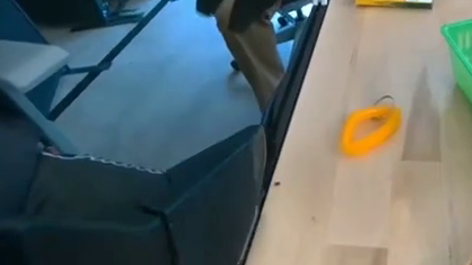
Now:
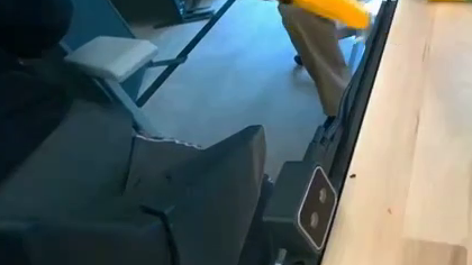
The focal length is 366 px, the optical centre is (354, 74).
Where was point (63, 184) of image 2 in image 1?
out of view
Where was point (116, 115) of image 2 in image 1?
[19, 130]
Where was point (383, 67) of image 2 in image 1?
[311, 72]
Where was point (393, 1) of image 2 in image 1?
[324, 6]
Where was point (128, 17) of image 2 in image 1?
[39, 19]
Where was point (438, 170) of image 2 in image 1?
[363, 173]
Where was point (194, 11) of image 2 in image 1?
[120, 13]
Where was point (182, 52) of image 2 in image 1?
[106, 57]
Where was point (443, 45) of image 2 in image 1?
[370, 49]
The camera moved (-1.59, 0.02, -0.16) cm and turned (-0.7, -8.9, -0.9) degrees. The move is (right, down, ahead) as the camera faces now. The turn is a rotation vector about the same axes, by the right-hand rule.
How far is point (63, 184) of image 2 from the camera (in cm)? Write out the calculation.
Same point in image 1: out of view, so can't triangulate
Estimated depth ≈ 48.1 cm
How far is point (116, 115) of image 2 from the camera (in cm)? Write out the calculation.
Same point in image 1: (19, 130)
Lens distortion: too large to triangulate
Estimated depth ≈ 62.2 cm
